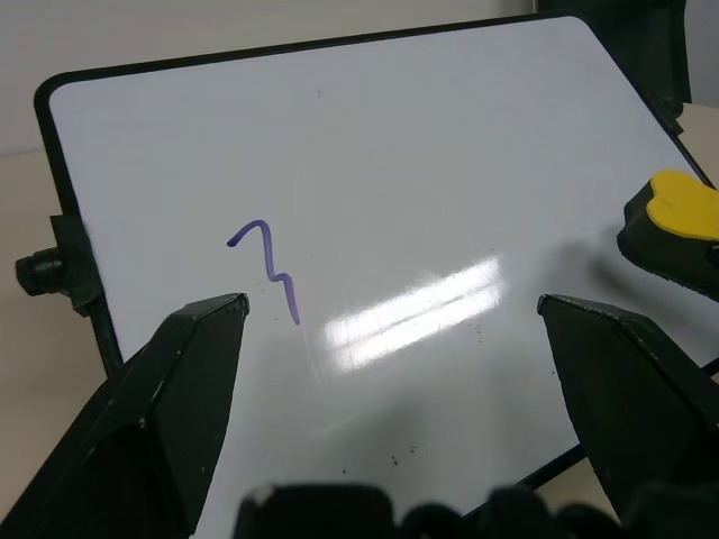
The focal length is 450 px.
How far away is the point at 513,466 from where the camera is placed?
14.4cm

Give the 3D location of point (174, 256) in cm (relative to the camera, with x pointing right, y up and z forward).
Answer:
(-6.2, 0.5, 14.8)

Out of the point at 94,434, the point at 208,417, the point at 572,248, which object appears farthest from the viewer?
the point at 572,248

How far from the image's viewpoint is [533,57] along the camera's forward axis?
23.4cm

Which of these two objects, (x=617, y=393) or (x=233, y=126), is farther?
(x=233, y=126)

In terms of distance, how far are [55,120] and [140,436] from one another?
149 millimetres

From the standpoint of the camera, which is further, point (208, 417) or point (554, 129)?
point (554, 129)

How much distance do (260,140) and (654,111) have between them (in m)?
0.214

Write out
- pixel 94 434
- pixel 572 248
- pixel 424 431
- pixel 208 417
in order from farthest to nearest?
pixel 572 248 → pixel 424 431 → pixel 208 417 → pixel 94 434

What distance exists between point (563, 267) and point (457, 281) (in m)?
0.049

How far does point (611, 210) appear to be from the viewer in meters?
0.202

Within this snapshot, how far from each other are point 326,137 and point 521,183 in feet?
0.290

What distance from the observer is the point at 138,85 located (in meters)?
0.170

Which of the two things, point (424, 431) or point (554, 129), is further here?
point (554, 129)

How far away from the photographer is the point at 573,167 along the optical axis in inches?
8.19

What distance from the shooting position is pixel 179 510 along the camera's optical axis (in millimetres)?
66

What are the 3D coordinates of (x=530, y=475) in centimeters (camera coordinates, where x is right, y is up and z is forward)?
(5.6, -6.7, 14.4)

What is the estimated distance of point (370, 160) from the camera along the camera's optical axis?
0.598ft

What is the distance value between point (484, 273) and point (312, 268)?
6.7 cm

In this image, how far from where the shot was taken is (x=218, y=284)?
0.484 feet

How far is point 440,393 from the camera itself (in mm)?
150

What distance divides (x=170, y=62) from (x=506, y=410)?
186mm

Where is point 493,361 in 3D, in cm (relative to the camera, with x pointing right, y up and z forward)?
(4.8, -3.2, 15.9)
